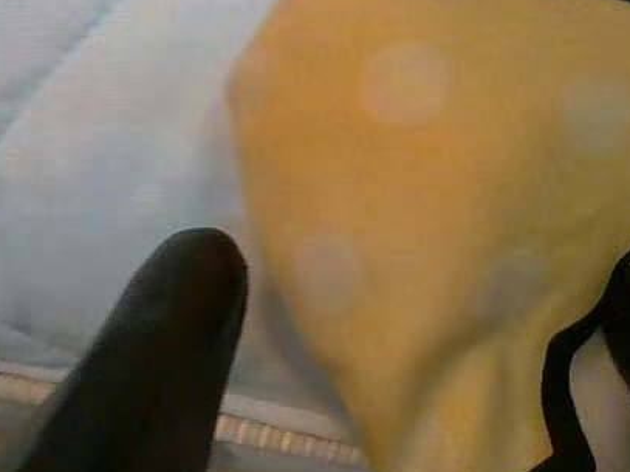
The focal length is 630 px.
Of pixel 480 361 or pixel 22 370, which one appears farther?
pixel 22 370

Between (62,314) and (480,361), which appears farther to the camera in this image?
(62,314)

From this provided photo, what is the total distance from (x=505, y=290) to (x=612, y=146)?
0.03 meters

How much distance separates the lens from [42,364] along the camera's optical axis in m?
0.13

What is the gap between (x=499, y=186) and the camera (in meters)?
0.08

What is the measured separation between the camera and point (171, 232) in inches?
4.24

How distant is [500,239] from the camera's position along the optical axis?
8.4 cm

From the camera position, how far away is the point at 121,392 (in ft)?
0.21

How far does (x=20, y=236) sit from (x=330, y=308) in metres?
0.06

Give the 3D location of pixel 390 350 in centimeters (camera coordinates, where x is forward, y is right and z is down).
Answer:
(8.8, 1.1, 1.6)

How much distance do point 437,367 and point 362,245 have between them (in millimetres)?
20

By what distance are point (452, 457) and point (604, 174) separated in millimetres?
46

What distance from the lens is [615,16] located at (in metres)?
0.08

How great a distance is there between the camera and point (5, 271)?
4.81 inches

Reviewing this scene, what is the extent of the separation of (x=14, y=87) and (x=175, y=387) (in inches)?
2.84

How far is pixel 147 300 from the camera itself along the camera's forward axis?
0.08 metres

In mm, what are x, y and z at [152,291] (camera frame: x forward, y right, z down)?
(80, -20, 7)

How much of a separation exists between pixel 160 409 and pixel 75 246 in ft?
0.18

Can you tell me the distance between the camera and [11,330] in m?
0.13

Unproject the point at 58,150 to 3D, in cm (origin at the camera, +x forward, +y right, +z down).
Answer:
(11.5, -4.5, -1.5)
